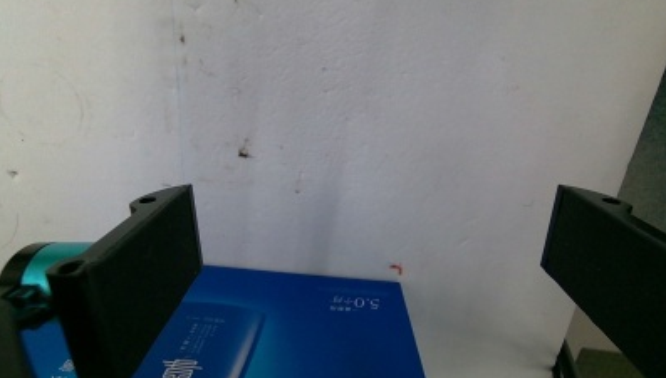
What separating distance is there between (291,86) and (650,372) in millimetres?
204

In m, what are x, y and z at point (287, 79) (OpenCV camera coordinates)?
(-0.028, -0.067, 0.223)

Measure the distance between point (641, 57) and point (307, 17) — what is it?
0.670 feet

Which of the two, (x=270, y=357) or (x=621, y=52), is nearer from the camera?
(x=270, y=357)

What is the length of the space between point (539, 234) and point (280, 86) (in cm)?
20.7

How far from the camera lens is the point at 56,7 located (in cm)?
21.0

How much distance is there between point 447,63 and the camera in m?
0.219

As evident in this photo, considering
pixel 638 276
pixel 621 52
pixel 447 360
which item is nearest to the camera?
pixel 638 276

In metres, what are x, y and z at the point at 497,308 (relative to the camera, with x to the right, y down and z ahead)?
(0.128, 0.093, 0.280)

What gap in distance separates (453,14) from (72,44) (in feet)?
0.739

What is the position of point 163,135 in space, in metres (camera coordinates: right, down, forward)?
(-0.109, -0.034, 0.235)

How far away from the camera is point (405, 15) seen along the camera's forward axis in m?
0.211

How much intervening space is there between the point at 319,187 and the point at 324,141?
3.1cm

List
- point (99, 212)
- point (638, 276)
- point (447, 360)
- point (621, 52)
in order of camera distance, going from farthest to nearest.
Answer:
point (447, 360)
point (99, 212)
point (621, 52)
point (638, 276)

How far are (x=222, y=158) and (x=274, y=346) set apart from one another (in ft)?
0.396

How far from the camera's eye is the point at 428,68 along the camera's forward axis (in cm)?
22.0

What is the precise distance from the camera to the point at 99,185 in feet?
0.809

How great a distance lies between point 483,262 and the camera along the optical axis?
10.49 inches

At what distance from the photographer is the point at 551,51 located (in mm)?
217

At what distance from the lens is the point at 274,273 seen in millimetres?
267

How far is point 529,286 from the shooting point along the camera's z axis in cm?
27.3

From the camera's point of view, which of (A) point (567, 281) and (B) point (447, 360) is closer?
(A) point (567, 281)
